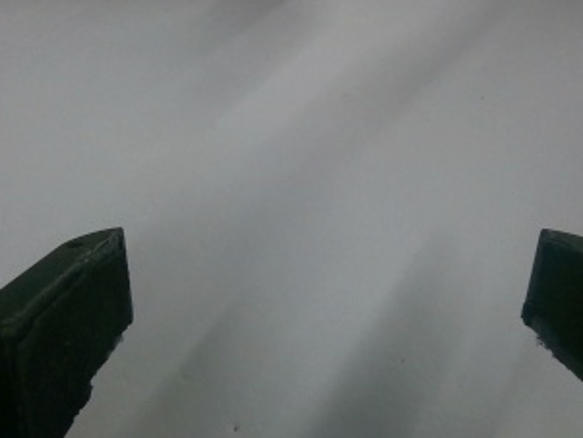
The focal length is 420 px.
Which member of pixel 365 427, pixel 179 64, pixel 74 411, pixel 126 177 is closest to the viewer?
pixel 74 411

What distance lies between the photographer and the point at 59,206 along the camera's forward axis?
144 millimetres

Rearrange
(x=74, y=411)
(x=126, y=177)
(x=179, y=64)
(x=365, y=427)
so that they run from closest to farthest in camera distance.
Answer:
(x=74, y=411) < (x=365, y=427) < (x=126, y=177) < (x=179, y=64)

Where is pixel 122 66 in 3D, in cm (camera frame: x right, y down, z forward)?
(-7.4, -6.7, 18.2)

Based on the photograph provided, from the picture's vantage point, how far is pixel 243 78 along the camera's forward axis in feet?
0.60

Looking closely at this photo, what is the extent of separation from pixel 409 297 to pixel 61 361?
102mm

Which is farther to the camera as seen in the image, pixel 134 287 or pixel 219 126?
pixel 219 126

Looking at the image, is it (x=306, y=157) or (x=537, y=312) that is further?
(x=306, y=157)

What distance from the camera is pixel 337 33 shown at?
206 millimetres

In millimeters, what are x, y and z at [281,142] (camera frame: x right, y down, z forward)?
(-4, -30, 166)

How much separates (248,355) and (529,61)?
0.19 m

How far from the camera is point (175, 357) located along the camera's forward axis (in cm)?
12.1

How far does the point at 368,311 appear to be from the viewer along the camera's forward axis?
13.2cm

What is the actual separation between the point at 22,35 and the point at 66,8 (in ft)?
0.09

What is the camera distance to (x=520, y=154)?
0.565ft

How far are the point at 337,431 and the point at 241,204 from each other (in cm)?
7.8

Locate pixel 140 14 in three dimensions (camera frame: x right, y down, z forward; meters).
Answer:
(-0.074, -0.100, 0.203)

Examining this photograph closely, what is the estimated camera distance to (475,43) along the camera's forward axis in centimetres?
21.0

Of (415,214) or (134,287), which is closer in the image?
(134,287)

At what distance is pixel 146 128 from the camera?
165 mm

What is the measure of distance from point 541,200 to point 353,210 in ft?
0.24

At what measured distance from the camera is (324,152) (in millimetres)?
165

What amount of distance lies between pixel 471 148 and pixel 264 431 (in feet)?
0.43
